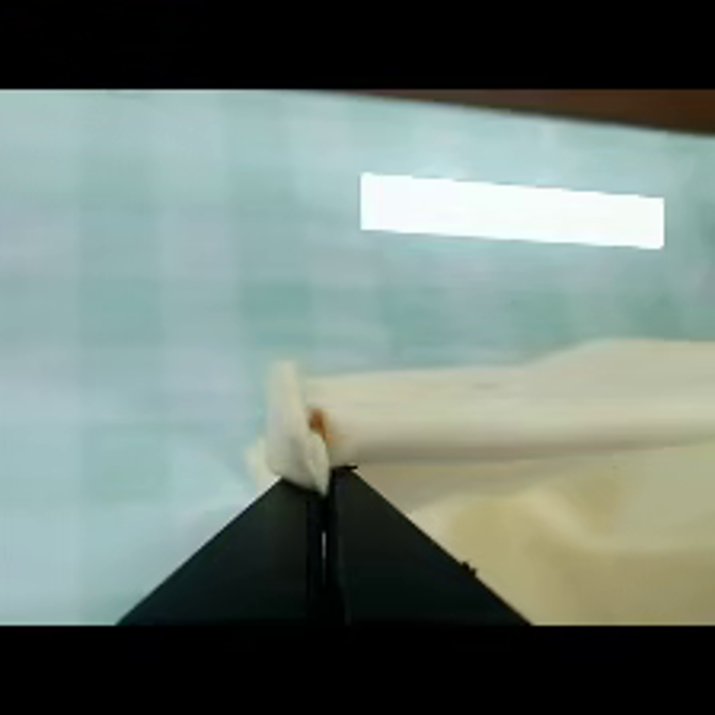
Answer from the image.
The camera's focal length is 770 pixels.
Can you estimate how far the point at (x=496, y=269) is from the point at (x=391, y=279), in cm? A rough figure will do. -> approximately 7 cm
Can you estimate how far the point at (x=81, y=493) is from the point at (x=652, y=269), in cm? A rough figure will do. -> approximately 35 cm
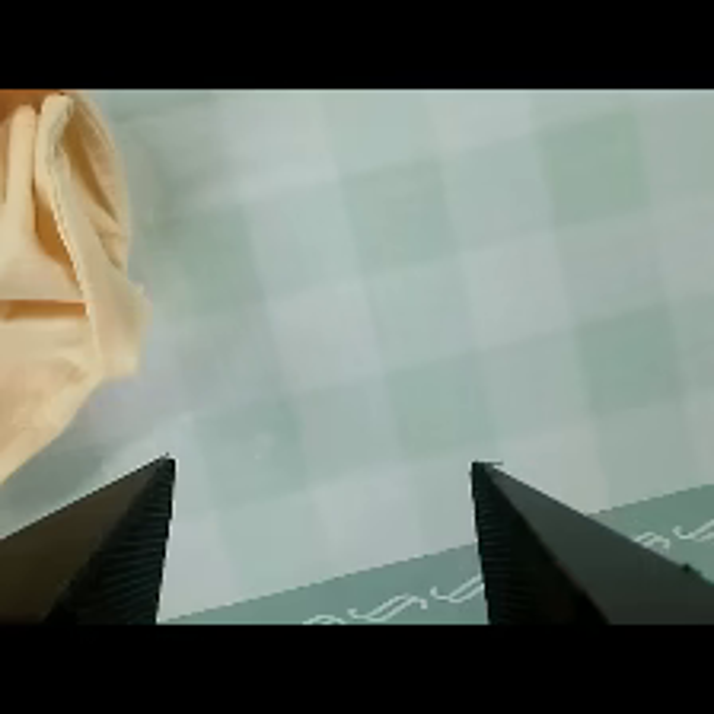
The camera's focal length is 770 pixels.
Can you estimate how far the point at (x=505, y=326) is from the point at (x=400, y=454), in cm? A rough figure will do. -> approximately 7 cm
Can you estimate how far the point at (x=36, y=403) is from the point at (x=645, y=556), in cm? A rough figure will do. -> approximately 25 cm
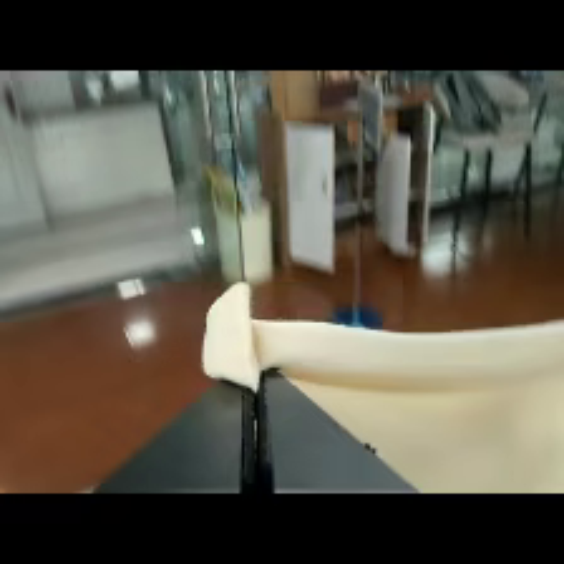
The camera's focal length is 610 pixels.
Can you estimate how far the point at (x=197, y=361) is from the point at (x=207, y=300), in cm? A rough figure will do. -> approximately 51 cm
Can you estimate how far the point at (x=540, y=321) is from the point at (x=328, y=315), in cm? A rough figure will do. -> approximately 87 cm
